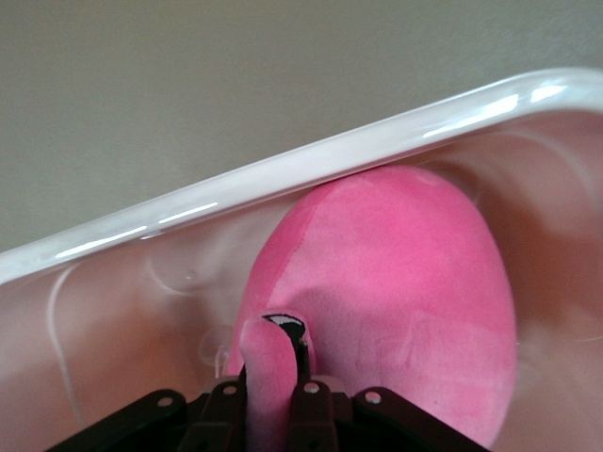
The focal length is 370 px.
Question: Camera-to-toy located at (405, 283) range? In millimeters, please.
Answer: 158 millimetres

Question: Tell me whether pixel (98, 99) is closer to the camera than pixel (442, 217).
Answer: no

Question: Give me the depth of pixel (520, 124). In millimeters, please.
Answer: 128 millimetres

